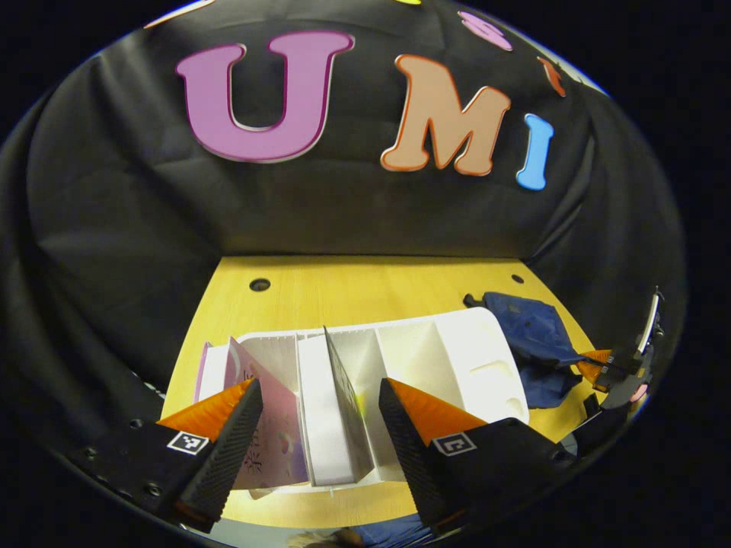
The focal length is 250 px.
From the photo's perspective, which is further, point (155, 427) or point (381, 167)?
point (381, 167)

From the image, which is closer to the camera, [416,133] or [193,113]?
[193,113]

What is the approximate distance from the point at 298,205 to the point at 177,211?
27.7 centimetres

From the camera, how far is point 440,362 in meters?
0.286

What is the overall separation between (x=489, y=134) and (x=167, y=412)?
893mm

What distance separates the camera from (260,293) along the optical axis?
51.5cm

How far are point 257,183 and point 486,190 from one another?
0.563 meters

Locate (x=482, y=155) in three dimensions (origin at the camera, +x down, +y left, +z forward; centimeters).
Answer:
(-31.8, -29.7, 47.5)

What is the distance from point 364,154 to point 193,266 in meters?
0.507

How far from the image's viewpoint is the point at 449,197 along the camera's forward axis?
1.825ft

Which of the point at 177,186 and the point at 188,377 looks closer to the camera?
the point at 188,377

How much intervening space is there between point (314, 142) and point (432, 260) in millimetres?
571

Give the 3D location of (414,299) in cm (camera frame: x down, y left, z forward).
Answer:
(7.2, -12.5, 60.3)

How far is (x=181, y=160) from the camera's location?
12.18 inches

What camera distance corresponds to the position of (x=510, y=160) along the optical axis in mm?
512

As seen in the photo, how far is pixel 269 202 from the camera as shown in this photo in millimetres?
453

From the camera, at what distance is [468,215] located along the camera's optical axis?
625 millimetres

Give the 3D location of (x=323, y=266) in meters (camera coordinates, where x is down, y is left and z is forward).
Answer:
(-0.022, 0.113, 0.647)

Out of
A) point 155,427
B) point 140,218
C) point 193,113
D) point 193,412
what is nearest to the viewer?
point 155,427

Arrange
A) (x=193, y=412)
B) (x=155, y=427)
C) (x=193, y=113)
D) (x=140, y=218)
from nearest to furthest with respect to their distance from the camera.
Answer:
(x=155, y=427) < (x=193, y=412) < (x=193, y=113) < (x=140, y=218)

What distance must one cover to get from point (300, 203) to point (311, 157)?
0.403 feet

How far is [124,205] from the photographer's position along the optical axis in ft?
0.979

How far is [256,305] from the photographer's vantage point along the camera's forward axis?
0.481 metres
